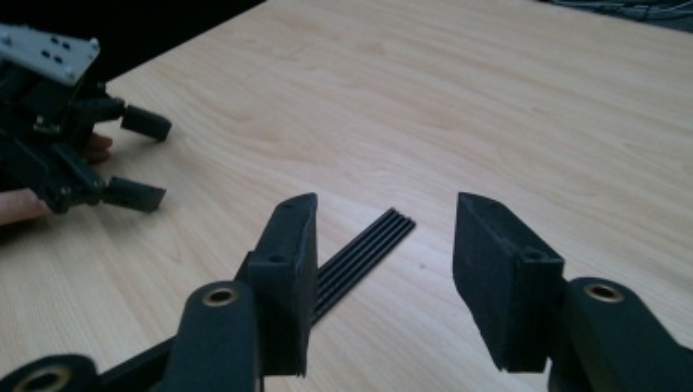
Which is farther out, the ribbed strip seen at (x=361, y=257) or the spot at pixel (x=401, y=361)? Answer in a sentence. -> The ribbed strip seen at (x=361, y=257) lies farther out.
how far the spot at pixel (x=673, y=8) from the ribbed strip seen at (x=361, y=257)
Answer in a sentence. -> The distance is about 1.975m.
Estimate how far from the lens the spot at pixel (x=503, y=195) is. Tell me briefly. -> About 0.284m.
Camera distance of the spot at pixel (x=557, y=363)? Tell me briefly. -> Close to 0.069m.
What's the camera depth reading for the spot at pixel (x=673, y=8)? Tell me briefly. -> About 1.552m from the camera.
Pick the farther one: the spot at pixel (x=570, y=152) or the spot at pixel (x=333, y=139). Tell me briefly. -> The spot at pixel (x=333, y=139), I'd say.
I need the actual distance from the spot at pixel (x=570, y=152) to the spot at pixel (x=333, y=139), not the on-screen one. Answer in a sentence. -> It's about 0.189m.
